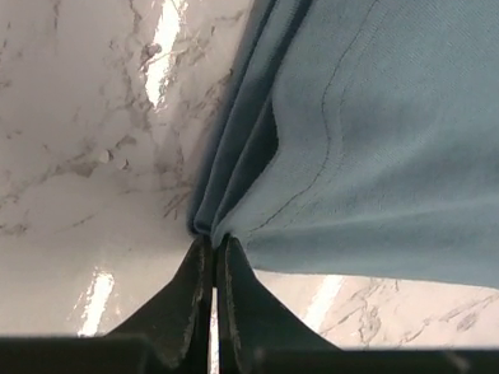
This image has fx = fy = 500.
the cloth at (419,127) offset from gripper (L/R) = 0.065 m right
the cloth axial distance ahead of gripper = 0.035 m
